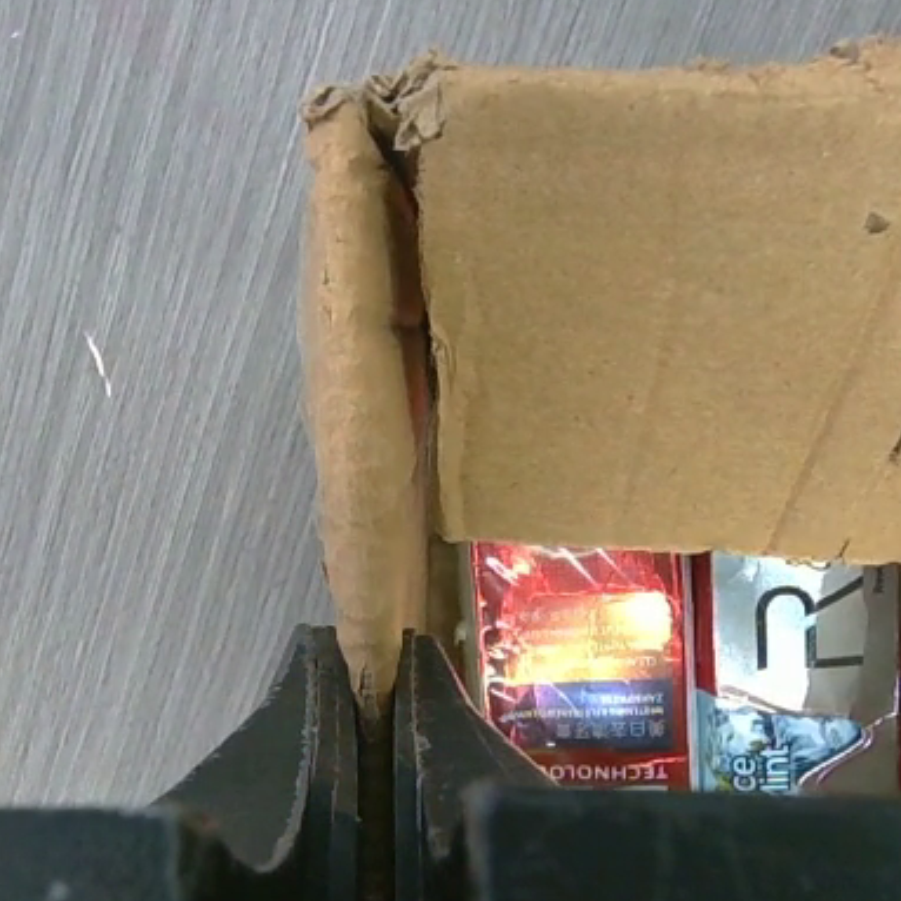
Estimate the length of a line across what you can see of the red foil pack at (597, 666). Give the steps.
Actual span ≈ 5.5 cm
Endpoints: (476, 666), (690, 666)
Apparent span = 690 − 476 = 214 px
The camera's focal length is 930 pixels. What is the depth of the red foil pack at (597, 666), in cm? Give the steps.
Distance from the camera = focal length × actual span ÷ apparent span = 930 × 5.5 ÷ 214 = 23.9 cm
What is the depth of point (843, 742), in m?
0.24
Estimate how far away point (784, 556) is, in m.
0.14
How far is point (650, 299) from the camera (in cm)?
11.6
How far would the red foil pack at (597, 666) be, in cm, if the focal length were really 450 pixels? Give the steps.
Distance from the camera = focal length × actual span ÷ apparent span = 450 × 5.5 ÷ 214 = 11.6 cm
